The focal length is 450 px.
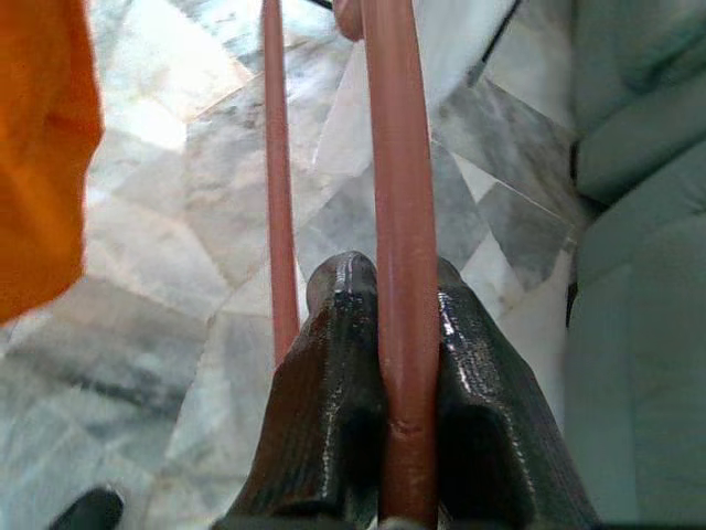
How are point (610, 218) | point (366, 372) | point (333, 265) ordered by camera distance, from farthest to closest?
point (610, 218)
point (333, 265)
point (366, 372)

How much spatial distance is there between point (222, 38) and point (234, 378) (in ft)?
2.386

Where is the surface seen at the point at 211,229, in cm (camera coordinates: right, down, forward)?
(-25.5, -5.8, 81.1)

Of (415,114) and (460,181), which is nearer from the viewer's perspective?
(415,114)

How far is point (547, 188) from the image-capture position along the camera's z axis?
1.088 meters

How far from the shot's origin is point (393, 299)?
6.4cm

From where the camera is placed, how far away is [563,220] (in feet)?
3.485

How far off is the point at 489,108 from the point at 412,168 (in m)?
1.183

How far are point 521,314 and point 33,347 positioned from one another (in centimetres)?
86.2

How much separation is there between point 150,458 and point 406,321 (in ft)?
2.376

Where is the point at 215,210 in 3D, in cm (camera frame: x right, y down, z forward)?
(-25.2, -9.4, 82.7)

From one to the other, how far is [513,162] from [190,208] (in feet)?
2.468

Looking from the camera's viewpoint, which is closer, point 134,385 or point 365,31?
point 365,31

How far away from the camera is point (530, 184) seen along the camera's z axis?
1076 millimetres

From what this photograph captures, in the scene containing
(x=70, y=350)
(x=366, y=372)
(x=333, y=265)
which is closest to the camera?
(x=366, y=372)

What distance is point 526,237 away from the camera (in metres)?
1.010

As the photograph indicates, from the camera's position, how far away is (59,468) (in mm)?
619

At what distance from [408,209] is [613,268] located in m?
0.910

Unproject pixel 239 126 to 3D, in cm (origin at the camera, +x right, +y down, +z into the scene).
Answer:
(-22.8, -27.3, 90.9)

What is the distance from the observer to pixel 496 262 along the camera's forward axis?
961 millimetres

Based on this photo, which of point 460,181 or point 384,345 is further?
point 460,181

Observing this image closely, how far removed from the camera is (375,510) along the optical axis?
61 mm

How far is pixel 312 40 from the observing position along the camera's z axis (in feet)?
3.437
